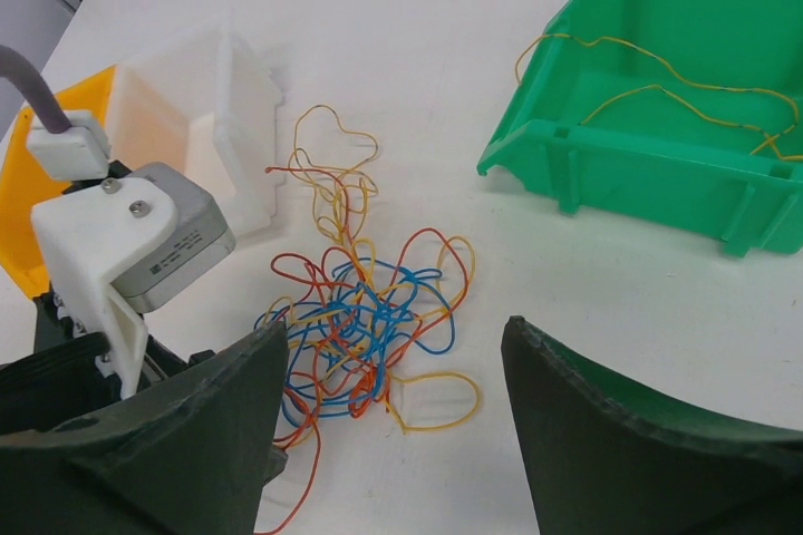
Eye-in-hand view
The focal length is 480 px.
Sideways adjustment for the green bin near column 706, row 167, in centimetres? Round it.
Roughly 13 cm right.

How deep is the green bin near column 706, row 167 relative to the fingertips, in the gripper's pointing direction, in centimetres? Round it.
About 8 cm.

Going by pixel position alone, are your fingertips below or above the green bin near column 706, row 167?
In the 2D image, the fingertips are below the green bin near column 706, row 167.

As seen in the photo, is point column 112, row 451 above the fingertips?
No.

